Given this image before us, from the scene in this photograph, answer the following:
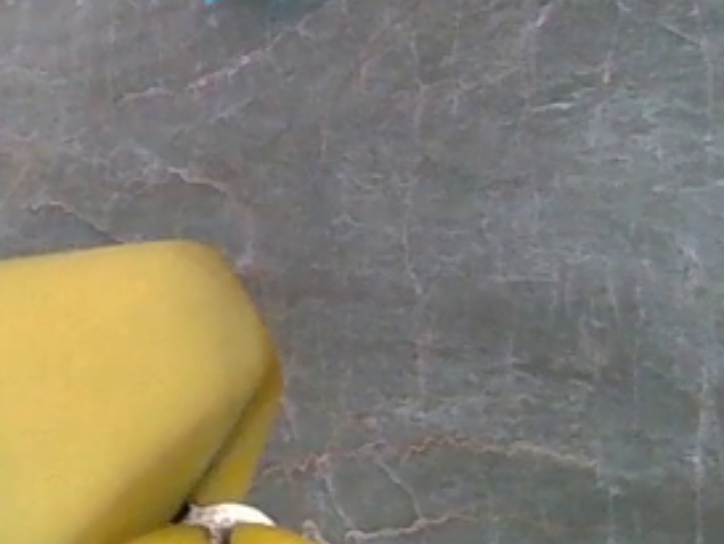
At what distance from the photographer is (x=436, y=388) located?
217 mm

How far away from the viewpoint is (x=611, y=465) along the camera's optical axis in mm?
193

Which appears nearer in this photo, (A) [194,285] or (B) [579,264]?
(A) [194,285]

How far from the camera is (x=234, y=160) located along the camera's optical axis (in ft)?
0.860

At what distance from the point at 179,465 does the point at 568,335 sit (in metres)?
0.123

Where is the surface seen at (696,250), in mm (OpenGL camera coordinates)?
(57, 4, -189)

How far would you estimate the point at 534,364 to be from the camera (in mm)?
204

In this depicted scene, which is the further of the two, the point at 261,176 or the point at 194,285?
the point at 261,176

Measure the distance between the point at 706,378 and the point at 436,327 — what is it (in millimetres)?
55

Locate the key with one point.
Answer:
[221,513]

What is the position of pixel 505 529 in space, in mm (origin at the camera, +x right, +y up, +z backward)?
(26, -48, -204)

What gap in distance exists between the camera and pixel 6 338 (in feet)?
0.284

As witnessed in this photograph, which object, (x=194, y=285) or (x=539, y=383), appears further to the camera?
(x=539, y=383)

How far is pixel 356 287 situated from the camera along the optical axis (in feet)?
0.764

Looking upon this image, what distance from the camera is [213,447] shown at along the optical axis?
94 mm

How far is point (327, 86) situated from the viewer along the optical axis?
246mm

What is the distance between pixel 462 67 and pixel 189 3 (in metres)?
0.096

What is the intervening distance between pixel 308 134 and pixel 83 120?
0.093m
